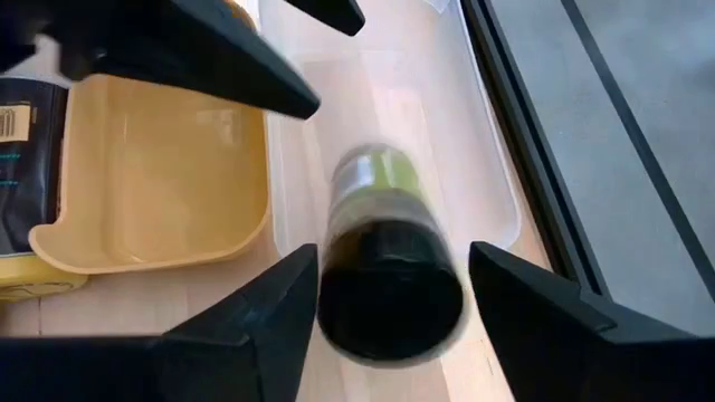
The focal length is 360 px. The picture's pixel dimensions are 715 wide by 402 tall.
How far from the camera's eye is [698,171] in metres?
1.50

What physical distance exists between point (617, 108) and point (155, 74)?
1.85m

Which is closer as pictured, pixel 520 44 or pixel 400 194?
pixel 400 194

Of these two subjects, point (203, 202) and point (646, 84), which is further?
point (646, 84)

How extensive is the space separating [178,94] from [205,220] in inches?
3.64

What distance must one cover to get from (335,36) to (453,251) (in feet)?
0.62

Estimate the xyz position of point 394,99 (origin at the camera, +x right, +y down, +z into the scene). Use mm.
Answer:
(29, -78, 277)

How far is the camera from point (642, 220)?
136.9 centimetres

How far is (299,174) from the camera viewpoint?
24.6 centimetres

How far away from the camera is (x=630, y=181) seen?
1415mm

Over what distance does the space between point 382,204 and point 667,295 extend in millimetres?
1651

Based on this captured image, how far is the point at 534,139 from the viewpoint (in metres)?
0.27

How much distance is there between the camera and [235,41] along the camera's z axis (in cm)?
11.6

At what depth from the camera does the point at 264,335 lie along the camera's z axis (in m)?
0.06

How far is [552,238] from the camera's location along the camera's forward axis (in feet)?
0.83

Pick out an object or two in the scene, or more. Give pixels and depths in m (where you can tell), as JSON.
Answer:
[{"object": "clear tray", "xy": [491, 168]}, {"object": "green jar", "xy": [389, 259], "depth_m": 0.099}]

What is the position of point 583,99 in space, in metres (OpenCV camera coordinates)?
(0.941, -0.422, 1.493)

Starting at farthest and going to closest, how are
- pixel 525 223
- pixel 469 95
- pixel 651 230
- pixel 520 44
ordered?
1. pixel 520 44
2. pixel 651 230
3. pixel 469 95
4. pixel 525 223
